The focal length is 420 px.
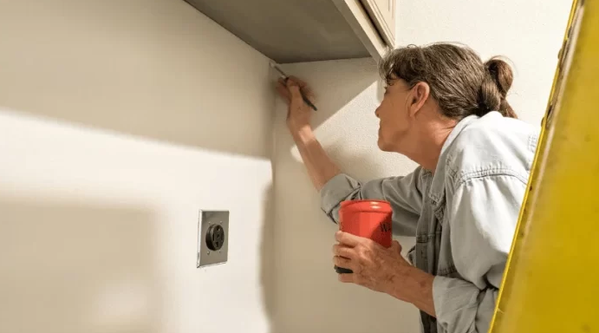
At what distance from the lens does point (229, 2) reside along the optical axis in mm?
787

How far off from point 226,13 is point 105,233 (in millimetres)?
488

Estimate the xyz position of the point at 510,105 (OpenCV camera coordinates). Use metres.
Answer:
(0.47, -0.14, 0.95)

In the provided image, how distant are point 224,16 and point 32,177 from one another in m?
0.51

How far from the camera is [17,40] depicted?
466 mm

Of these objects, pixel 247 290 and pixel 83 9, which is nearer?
pixel 83 9

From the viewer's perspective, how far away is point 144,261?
0.65 meters

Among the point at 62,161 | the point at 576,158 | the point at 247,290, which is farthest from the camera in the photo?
the point at 247,290

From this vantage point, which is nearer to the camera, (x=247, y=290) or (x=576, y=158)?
(x=576, y=158)

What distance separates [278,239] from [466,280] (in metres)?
0.55

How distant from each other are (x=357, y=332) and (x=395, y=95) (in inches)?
22.3

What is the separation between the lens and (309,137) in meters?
1.08

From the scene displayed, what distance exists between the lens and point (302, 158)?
109cm

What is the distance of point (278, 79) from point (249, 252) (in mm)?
457

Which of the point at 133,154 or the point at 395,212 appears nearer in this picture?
the point at 133,154

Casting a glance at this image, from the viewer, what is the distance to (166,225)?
2.33 feet

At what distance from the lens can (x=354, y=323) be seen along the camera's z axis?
1014 millimetres

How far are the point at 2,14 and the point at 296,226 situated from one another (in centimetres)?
78

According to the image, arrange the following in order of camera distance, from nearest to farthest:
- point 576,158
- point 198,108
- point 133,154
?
point 576,158 < point 133,154 < point 198,108

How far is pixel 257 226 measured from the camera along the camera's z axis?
1029 millimetres

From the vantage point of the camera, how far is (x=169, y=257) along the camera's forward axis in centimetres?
71

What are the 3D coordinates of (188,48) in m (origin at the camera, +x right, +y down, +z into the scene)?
(-0.21, -0.22, 0.79)

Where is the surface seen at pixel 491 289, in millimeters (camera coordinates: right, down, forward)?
(286, 182, 623)
